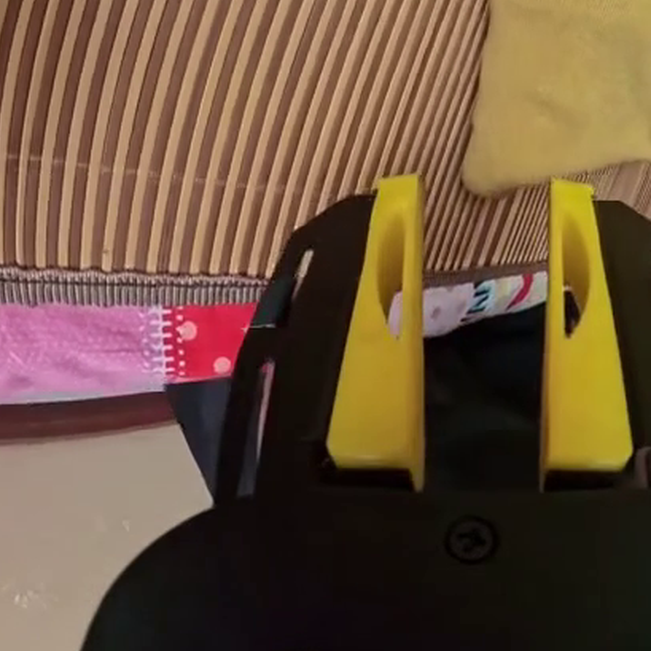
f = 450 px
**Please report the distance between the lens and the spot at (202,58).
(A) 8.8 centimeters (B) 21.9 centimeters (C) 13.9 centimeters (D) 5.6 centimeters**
(C) 13.9 centimeters

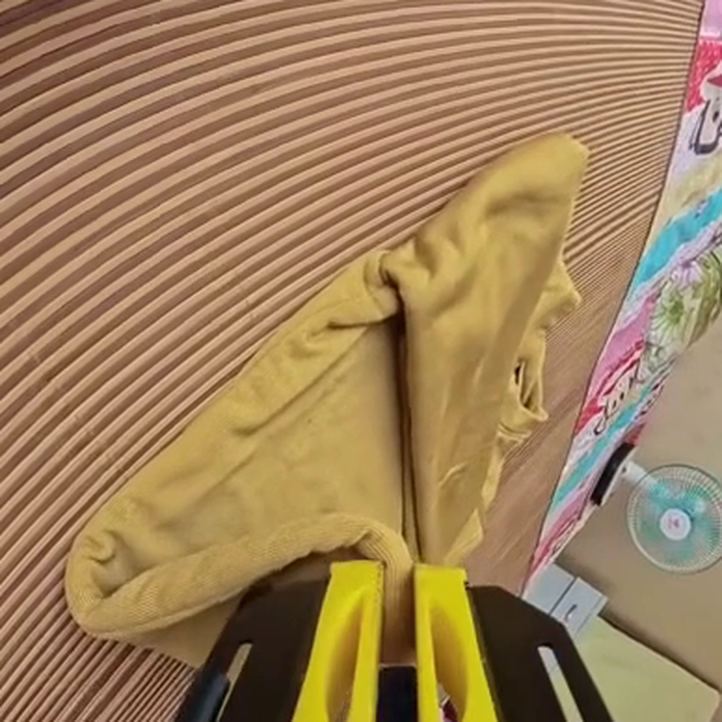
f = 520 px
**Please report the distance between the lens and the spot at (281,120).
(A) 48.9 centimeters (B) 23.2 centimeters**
(B) 23.2 centimeters

